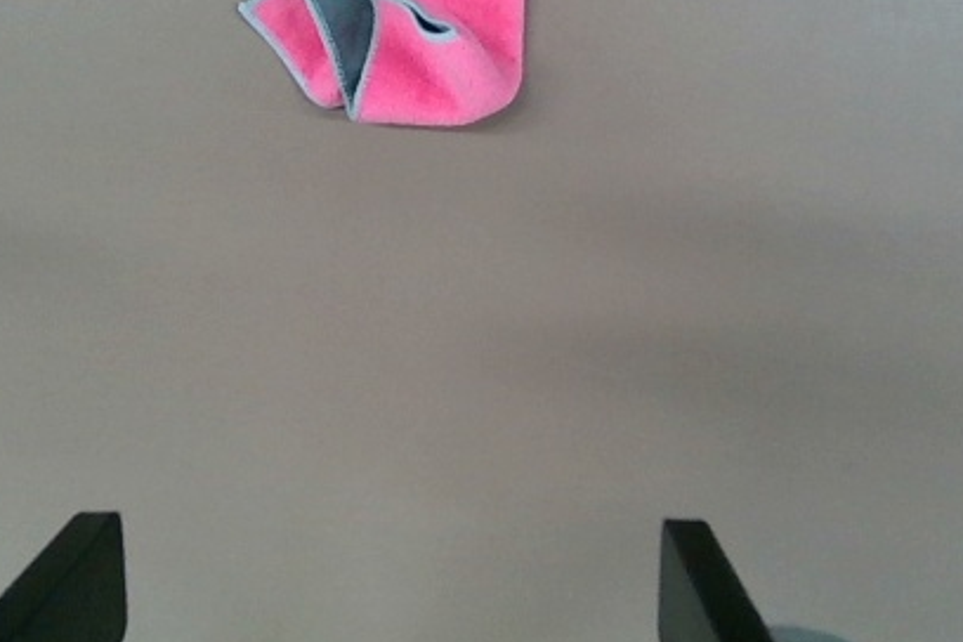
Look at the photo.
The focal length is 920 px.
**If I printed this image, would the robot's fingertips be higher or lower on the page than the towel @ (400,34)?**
lower

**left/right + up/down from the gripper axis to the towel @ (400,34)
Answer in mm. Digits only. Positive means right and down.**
[-21, -114]

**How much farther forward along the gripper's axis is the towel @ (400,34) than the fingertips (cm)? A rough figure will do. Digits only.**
38

